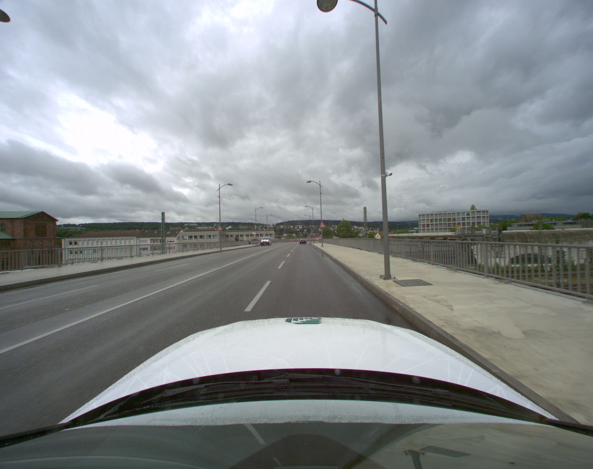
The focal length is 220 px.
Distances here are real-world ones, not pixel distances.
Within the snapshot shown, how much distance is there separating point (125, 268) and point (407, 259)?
15.1 m

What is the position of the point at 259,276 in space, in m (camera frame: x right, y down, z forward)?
(-1.55, 1.61, 8.28)

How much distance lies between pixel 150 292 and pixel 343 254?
36.8 feet

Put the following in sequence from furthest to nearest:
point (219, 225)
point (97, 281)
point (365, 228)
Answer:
1. point (365, 228)
2. point (219, 225)
3. point (97, 281)

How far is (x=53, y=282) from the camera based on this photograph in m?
8.80

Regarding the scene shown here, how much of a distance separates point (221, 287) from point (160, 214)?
155ft

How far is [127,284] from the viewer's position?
23.9 feet

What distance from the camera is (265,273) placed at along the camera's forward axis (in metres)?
9.01

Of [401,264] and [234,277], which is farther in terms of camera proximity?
[401,264]

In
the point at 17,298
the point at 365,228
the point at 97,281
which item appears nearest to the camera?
the point at 17,298

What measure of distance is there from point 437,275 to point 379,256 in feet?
20.3

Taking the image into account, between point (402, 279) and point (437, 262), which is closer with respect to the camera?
point (402, 279)

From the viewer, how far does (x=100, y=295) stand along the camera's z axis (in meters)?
5.89

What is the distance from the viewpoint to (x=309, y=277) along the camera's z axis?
7.91m

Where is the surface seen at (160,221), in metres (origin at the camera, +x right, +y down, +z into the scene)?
(-28.60, -2.36, 45.42)

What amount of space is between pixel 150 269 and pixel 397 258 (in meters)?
12.5

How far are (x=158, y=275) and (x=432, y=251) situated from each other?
1090 cm

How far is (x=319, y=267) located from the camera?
404 inches

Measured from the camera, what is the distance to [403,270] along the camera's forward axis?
7.67m

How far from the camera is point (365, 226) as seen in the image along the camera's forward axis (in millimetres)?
45746

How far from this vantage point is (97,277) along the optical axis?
9.53 meters

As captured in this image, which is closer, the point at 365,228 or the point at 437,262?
the point at 437,262

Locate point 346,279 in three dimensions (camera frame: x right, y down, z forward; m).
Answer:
(1.53, 1.53, 7.47)
